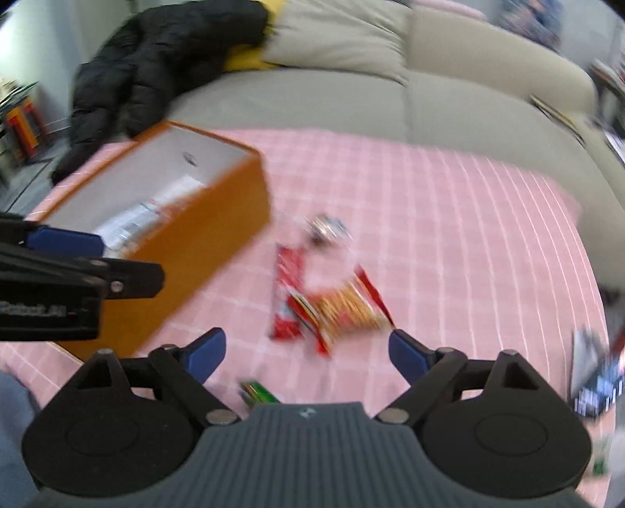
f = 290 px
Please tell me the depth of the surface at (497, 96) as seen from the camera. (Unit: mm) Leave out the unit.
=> 718
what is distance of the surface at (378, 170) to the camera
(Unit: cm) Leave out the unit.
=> 45.5
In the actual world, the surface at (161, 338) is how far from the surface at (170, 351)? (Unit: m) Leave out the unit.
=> 0.237
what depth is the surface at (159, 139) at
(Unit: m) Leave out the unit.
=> 0.375
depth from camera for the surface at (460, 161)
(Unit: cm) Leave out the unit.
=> 48.2
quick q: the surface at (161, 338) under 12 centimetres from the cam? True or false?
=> false
